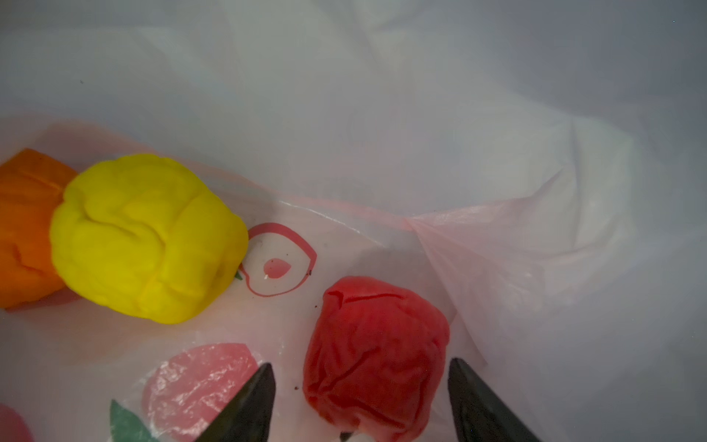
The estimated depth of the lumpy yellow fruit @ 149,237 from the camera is 0.104 m.
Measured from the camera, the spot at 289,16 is 0.243 m away.
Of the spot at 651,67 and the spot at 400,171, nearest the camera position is the spot at 400,171.
